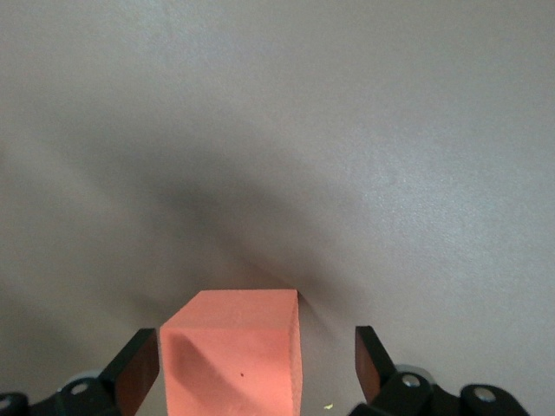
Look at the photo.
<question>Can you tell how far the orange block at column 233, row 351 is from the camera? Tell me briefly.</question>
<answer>Somewhere near 14.6 centimetres.</answer>
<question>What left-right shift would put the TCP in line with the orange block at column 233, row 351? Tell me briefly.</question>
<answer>For the orange block at column 233, row 351: 0.9 centimetres left.</answer>
